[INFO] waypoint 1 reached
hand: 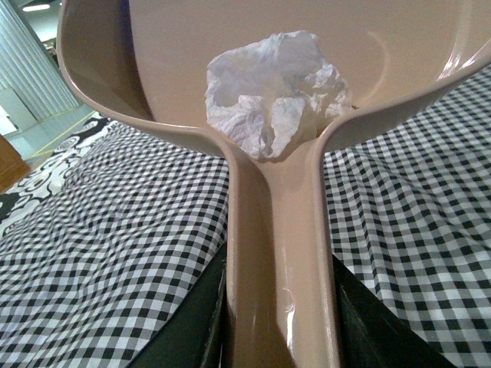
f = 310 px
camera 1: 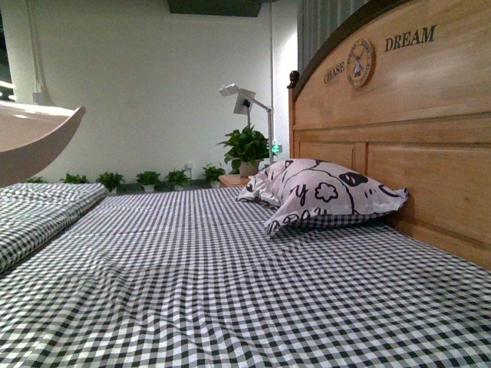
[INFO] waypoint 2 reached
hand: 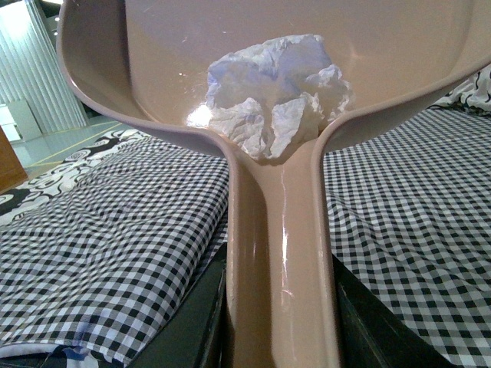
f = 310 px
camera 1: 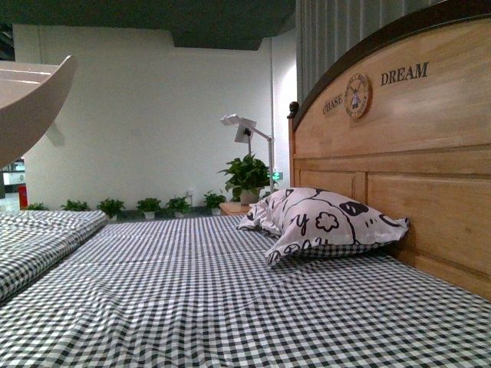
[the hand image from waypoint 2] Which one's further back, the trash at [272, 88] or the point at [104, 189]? the point at [104, 189]
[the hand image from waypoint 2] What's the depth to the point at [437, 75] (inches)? 5.9 in
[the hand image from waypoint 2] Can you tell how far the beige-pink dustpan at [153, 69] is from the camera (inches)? 7.7 in
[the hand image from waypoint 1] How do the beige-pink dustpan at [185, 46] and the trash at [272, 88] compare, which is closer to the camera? the trash
